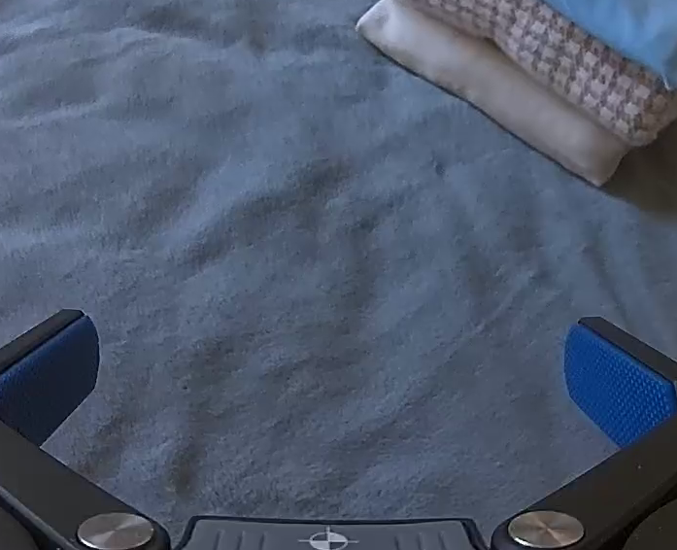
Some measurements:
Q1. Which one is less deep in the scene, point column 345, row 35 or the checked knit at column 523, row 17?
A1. The checked knit at column 523, row 17

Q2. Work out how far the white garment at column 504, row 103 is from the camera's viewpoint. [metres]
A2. Approximately 0.437 metres

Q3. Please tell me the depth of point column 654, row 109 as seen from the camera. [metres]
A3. Approximately 0.369 metres

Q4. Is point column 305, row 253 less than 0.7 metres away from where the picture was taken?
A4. Yes

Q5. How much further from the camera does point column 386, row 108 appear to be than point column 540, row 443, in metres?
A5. Approximately 0.127 metres

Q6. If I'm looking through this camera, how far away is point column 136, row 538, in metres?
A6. Approximately 0.066 metres

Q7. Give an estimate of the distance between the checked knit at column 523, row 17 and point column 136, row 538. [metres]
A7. Approximately 0.384 metres

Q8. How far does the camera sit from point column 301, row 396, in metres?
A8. Approximately 0.337 metres

